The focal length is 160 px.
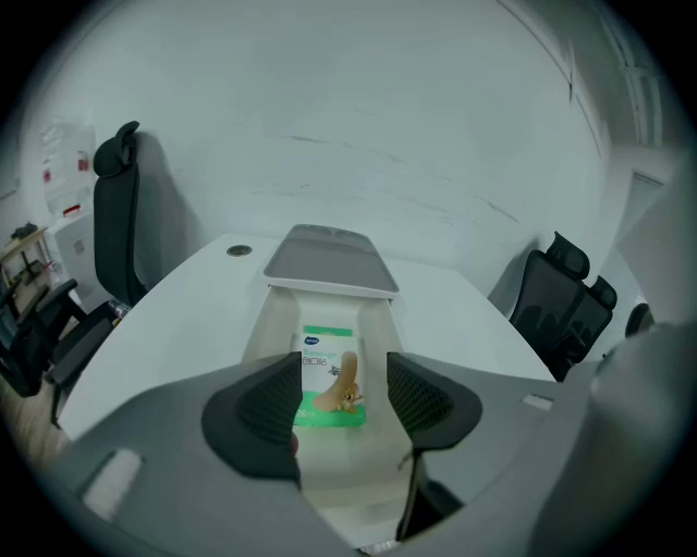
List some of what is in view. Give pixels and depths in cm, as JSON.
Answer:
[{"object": "open box", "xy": [267, 326], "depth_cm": 19.2}]

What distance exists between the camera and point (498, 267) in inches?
26.83

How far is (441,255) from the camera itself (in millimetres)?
601

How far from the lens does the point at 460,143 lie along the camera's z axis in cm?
38.6

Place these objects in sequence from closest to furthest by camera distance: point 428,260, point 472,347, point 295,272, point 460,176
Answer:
point 295,272, point 472,347, point 460,176, point 428,260

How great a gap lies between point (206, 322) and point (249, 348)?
0.476 feet

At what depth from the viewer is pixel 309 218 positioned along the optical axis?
19.16 inches

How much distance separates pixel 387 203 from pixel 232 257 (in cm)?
46.6

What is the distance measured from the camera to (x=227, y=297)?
0.260m

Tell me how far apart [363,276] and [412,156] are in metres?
0.429

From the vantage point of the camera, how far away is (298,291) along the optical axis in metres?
0.237

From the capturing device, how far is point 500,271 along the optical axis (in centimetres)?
70.1

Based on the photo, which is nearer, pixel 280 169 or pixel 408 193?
pixel 280 169

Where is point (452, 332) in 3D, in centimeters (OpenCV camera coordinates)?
(22.4, 12.3, 31.2)

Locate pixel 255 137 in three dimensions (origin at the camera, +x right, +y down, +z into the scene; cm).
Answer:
(-26.1, -38.6, 34.0)

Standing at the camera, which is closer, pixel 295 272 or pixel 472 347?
pixel 295 272

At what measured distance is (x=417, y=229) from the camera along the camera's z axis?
538 mm

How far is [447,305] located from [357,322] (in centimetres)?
27.8
